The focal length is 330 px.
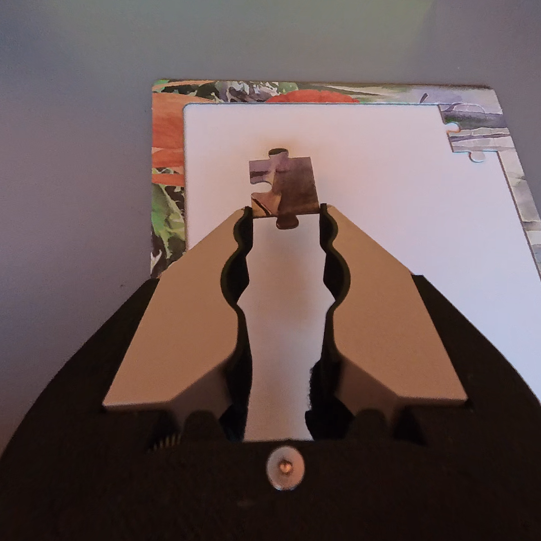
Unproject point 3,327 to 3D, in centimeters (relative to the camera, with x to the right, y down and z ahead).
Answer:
(-11.0, 2.2, 14.8)

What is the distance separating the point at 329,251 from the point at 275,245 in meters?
0.064

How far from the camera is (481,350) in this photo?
7.2 cm

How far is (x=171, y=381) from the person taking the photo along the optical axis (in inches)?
2.79

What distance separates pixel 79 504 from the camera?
5.2 centimetres

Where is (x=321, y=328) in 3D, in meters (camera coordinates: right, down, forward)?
(0.025, 0.027, 0.159)

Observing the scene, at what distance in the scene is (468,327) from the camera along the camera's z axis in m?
0.077

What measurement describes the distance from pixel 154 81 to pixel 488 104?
208 millimetres

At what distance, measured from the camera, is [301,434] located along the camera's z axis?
0.149m

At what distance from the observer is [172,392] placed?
0.226 feet

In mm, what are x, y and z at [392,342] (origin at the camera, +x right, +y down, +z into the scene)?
(28, 16, 75)

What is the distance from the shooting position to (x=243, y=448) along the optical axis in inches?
2.21

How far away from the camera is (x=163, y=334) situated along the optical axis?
3.17 inches

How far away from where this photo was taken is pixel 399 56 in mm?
199

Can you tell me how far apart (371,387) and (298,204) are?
0.098 meters

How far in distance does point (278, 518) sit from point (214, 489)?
0.033ft
